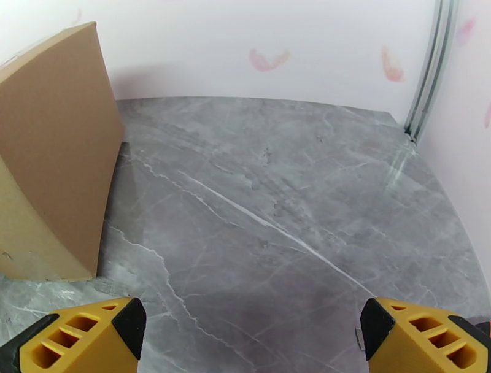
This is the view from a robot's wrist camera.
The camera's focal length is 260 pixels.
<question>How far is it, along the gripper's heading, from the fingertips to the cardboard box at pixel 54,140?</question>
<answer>Roughly 0.085 m.</answer>
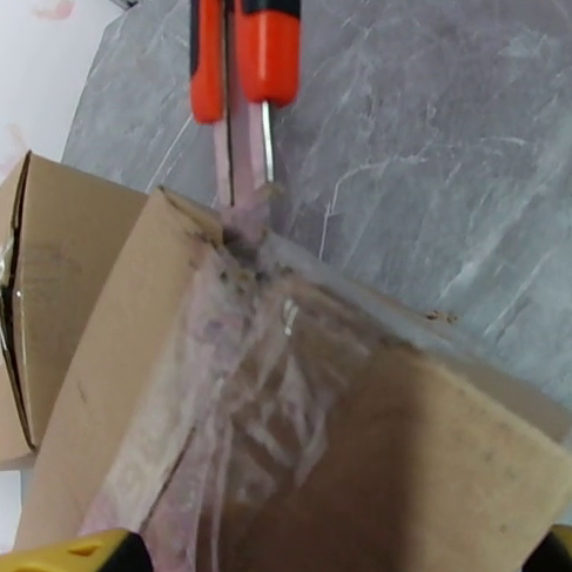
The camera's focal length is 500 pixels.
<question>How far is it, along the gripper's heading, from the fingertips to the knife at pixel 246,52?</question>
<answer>Roughly 0.047 m.</answer>
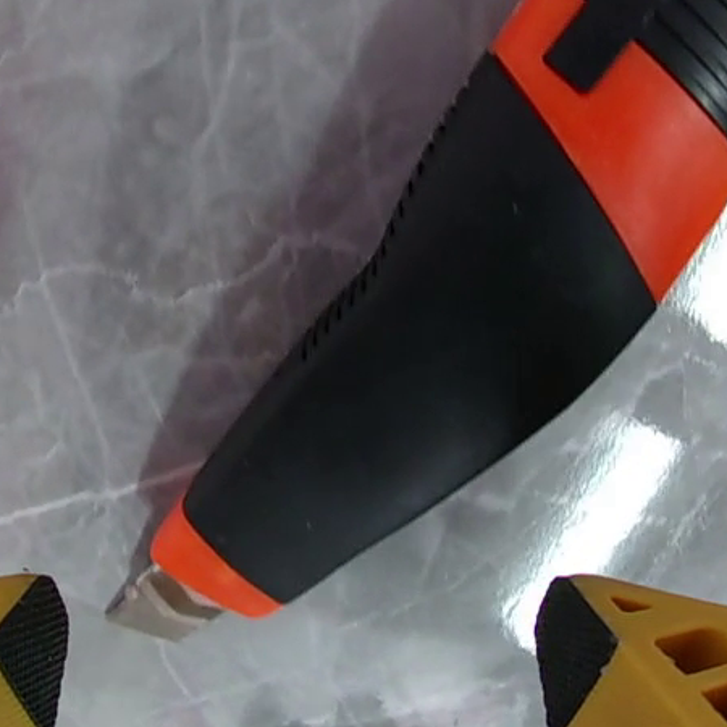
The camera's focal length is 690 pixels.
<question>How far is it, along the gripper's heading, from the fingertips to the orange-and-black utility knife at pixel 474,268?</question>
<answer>Roughly 0.019 m.</answer>
